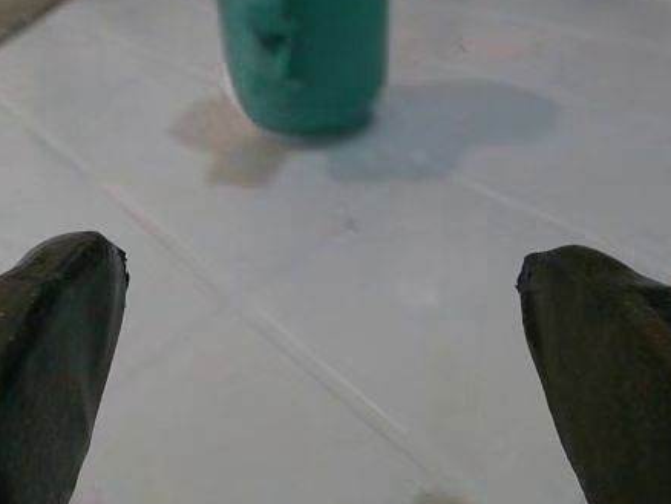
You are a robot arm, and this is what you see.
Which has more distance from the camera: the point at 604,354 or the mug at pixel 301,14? The mug at pixel 301,14
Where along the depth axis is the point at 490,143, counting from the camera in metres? 0.286 metres
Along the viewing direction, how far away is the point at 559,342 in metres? 0.092 metres
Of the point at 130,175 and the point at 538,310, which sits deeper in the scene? The point at 130,175
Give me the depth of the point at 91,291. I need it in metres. 0.084 metres
